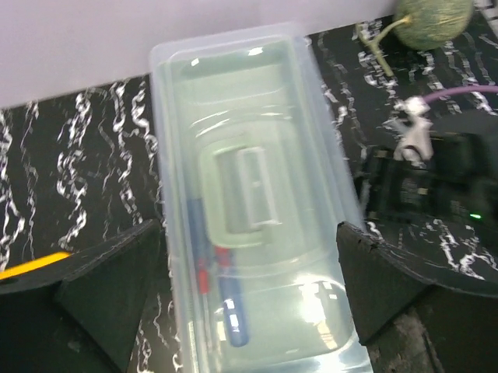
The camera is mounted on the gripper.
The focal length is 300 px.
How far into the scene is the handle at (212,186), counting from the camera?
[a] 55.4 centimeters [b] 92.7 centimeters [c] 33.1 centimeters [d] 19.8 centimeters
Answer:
[c]
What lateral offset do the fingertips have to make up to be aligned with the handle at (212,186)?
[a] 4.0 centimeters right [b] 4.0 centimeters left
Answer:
[b]
